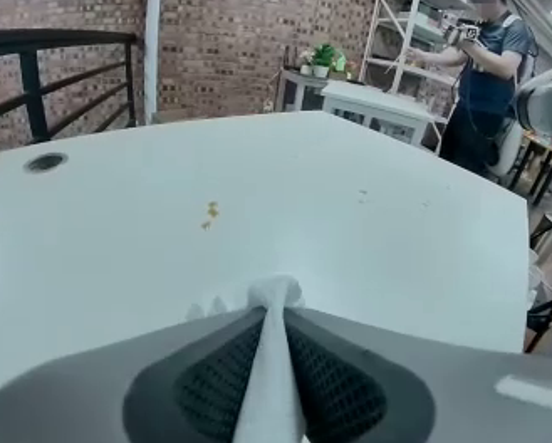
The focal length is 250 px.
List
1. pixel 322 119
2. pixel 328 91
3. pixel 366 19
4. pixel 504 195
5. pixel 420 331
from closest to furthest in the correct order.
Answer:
pixel 420 331 → pixel 504 195 → pixel 322 119 → pixel 328 91 → pixel 366 19

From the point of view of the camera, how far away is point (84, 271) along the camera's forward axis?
0.172m

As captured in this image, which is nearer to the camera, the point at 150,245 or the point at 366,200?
the point at 150,245

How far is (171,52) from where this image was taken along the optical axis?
1872mm

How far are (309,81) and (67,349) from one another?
6.858 feet

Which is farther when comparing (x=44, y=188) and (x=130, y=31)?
(x=130, y=31)

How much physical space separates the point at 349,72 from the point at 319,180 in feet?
7.255

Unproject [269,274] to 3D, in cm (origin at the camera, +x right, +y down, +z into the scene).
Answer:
(-0.5, 4.2, 20.2)

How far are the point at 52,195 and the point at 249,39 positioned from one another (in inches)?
94.46

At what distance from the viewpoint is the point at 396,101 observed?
4.617ft

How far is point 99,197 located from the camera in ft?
0.803

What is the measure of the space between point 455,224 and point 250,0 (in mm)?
2482

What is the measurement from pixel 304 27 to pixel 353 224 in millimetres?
2545

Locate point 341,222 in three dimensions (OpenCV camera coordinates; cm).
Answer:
(7.1, 0.2, 27.2)

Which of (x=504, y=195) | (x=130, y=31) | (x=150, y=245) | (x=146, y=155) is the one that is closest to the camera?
(x=150, y=245)

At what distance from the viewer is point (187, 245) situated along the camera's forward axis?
0.701ft

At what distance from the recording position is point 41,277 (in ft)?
0.510

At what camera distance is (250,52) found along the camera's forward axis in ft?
6.757

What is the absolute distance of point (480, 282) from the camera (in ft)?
0.708

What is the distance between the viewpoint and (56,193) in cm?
23.5

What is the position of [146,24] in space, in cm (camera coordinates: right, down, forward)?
(-106.5, -158.2, 156.1)

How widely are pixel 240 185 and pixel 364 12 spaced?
9.426 feet

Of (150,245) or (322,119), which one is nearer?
(150,245)
